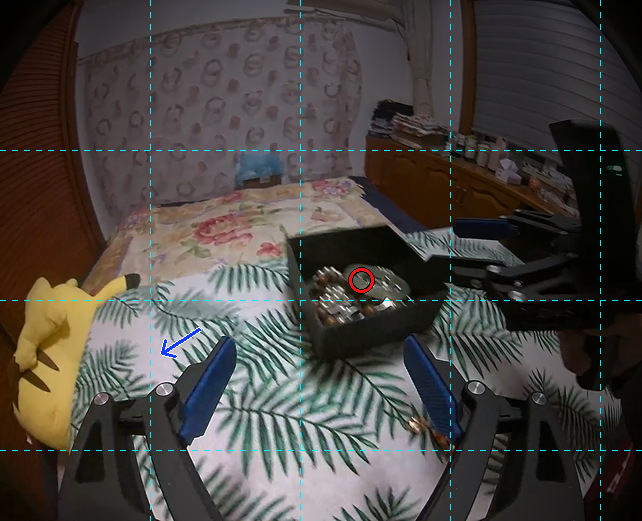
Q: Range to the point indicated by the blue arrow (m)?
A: Somewhere near 0.204 meters.
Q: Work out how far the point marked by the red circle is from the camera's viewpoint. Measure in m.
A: Depth: 0.239 meters.
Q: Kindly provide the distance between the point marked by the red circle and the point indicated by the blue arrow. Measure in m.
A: The distance is about 0.216 meters.
